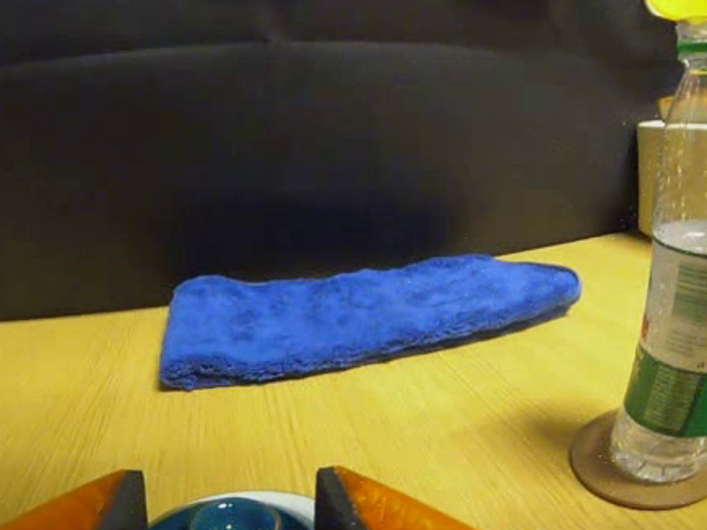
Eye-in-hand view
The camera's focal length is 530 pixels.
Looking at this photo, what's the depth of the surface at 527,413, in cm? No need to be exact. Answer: 29 centimetres
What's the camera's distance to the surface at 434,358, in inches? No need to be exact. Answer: 15 inches
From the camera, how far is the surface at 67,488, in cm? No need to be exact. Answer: 22 centimetres
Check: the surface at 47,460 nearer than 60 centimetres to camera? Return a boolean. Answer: true
